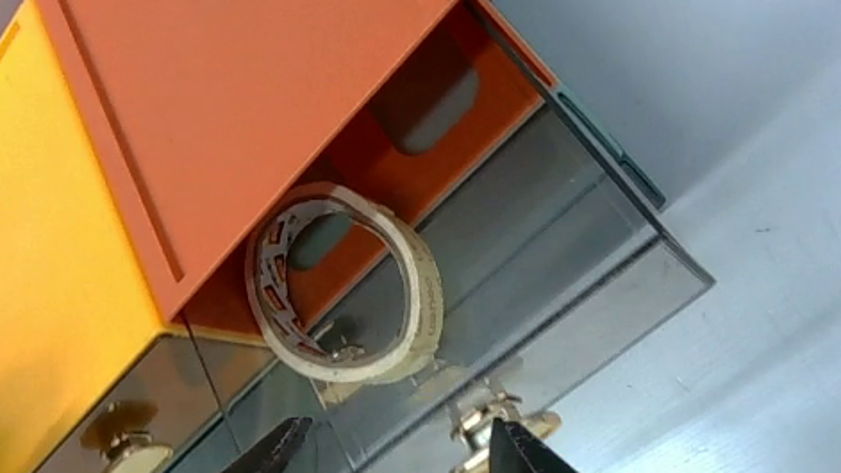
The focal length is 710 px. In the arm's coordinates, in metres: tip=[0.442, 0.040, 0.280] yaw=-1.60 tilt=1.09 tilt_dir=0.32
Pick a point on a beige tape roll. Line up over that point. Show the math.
Beige tape roll: pixel (349, 282)
Going straight down, the gripper lands at: (690, 430)
Offset right in the image: about -0.105 m
Offset up in the image: about 0.066 m
Image right, in the arm's axes = (cos(yaw), sin(yaw)) = (cos(-1.60), sin(-1.60)) = (-0.029, -1.000)
Image up, in the arm's axes = (-sin(yaw), cos(yaw)) = (1.000, -0.029)
Move = offset right * image right + offset up * image up = -0.105 * (-0.029, -1.000) + 0.066 * (1.000, -0.029) = (0.069, 0.103) m
Target = tip + move = (0.442, 0.040) + (0.069, 0.103) = (0.511, 0.143) m
Distance to move = sqrt(0.069^2 + 0.103^2) = 0.124 m
Lined up already (within 0.02 m)? 0.124 >= 0.02, so no
